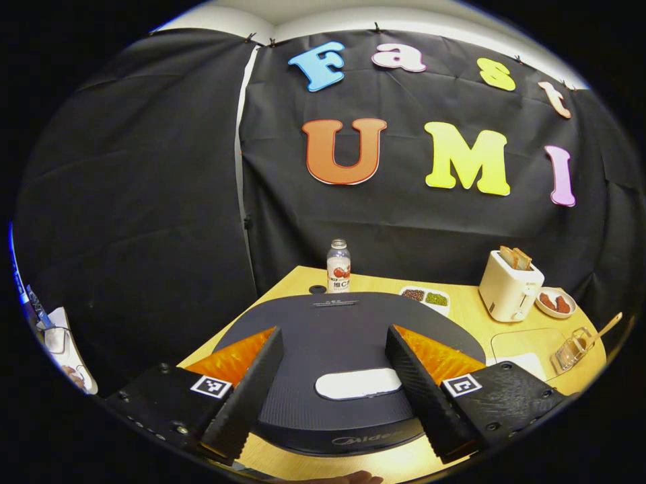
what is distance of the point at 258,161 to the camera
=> 796 millimeters
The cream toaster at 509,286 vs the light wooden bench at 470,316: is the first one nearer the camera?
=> yes
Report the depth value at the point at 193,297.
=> 773 millimeters
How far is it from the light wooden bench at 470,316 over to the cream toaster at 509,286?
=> 150 millimeters
